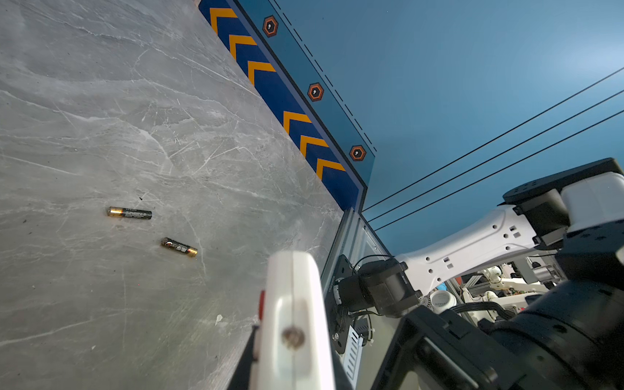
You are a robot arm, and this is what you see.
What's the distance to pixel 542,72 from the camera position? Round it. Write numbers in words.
Fifty-four centimetres.

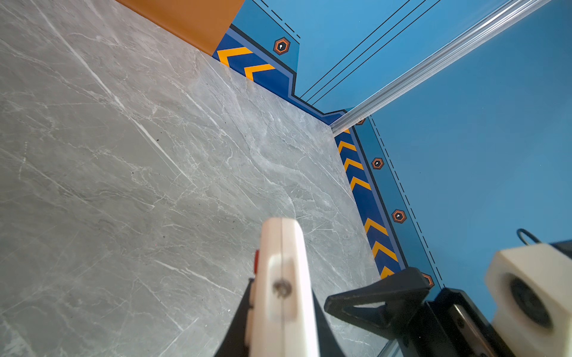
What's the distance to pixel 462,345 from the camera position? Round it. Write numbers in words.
Fourteen centimetres.

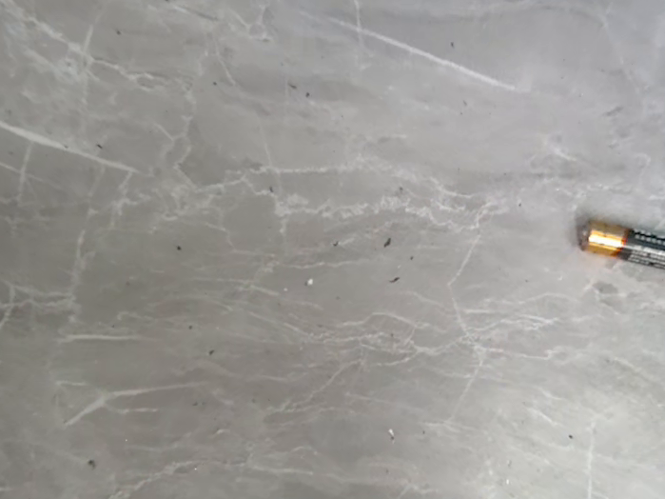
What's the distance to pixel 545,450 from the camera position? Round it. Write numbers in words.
Twenty centimetres.

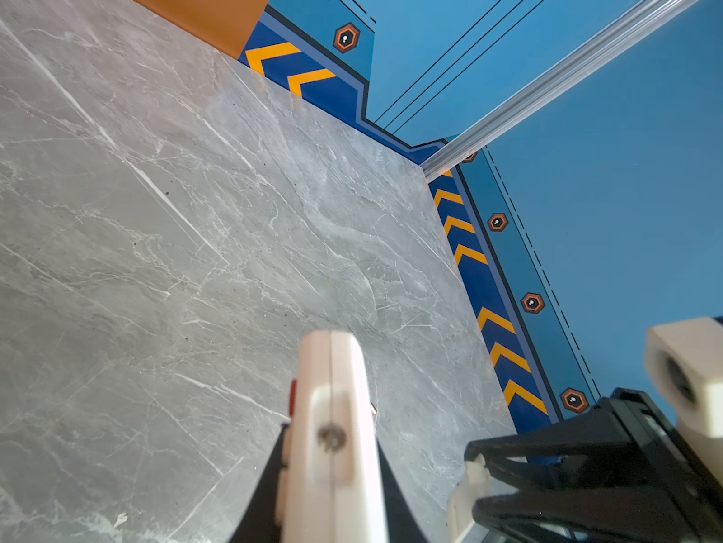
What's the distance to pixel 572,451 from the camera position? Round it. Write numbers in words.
Eighteen centimetres.

